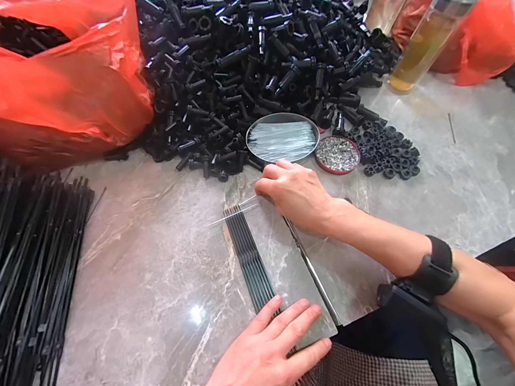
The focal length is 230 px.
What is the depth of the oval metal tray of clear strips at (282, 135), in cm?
43.2
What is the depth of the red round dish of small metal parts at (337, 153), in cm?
42.9
